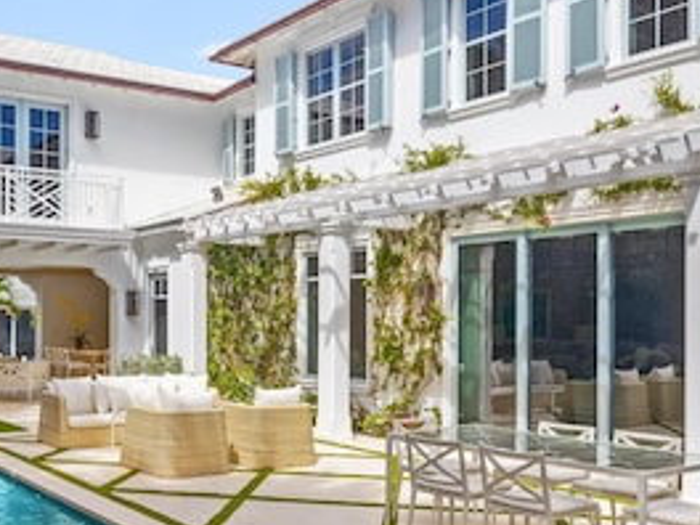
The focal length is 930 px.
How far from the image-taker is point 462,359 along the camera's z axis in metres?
13.7

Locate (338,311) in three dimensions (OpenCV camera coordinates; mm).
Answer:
(-214, 721, 14178)

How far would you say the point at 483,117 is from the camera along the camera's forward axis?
1322cm

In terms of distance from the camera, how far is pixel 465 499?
758cm

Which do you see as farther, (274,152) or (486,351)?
(274,152)

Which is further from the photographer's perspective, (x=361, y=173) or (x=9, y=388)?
(x=9, y=388)

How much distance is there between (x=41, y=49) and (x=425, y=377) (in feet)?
41.0

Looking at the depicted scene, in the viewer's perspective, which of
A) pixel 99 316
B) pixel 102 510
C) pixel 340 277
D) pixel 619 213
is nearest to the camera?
pixel 102 510

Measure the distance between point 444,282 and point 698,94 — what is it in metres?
4.53

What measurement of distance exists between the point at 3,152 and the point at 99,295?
30.9 ft

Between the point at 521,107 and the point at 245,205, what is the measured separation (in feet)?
17.4

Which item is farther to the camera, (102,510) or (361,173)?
(361,173)

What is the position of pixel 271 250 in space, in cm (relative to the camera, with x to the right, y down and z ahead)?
(-144, -23, 1681)

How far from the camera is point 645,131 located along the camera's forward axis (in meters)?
9.94

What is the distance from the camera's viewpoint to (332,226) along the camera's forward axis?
553 inches

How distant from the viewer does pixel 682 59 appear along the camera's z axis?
10.9m

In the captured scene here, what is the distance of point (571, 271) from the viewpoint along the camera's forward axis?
39.9 ft

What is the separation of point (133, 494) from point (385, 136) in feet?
23.5

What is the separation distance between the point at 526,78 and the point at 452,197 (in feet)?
7.11

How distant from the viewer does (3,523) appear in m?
8.97

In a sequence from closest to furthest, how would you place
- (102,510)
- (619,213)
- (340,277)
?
1. (102,510)
2. (619,213)
3. (340,277)

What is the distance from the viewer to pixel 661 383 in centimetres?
1122

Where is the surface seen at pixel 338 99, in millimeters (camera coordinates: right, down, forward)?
(-228, -2793, 15828)
